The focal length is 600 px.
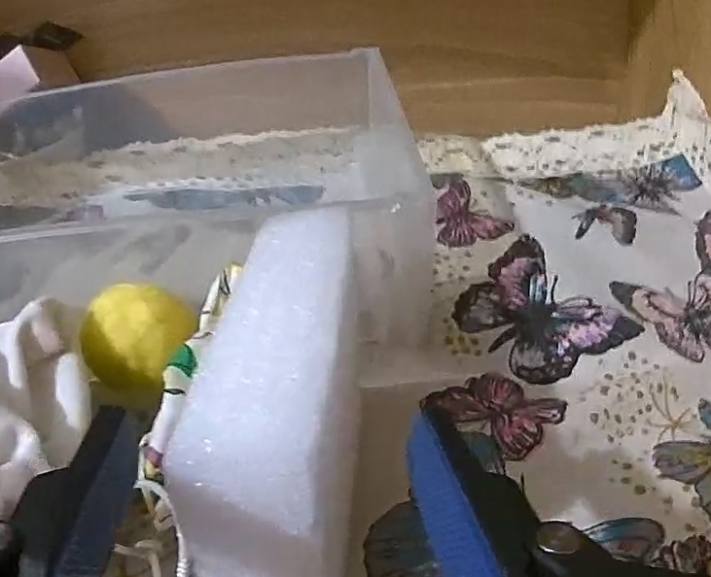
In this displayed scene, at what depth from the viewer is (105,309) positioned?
20.6 cm

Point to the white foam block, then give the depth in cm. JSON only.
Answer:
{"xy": [277, 421], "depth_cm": 10.9}

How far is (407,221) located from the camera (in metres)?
0.21

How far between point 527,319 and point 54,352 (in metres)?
0.19

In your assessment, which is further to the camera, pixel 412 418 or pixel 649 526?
pixel 412 418

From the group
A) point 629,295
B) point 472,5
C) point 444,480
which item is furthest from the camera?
point 472,5

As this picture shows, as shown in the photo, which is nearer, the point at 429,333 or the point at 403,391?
the point at 403,391

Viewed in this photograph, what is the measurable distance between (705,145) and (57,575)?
0.37 metres

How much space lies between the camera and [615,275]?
0.27 meters

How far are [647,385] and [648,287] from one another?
0.193ft

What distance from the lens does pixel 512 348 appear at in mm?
249

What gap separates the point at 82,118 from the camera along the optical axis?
33.8 cm

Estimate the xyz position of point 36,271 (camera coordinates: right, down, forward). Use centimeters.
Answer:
(-12.6, -0.6, 21.5)

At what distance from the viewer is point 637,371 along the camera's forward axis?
22.8cm

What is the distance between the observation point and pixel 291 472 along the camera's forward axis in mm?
102

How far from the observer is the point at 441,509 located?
9.6cm

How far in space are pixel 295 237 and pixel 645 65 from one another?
34.8cm

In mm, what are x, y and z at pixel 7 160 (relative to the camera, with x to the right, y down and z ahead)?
(-231, -87, 348)
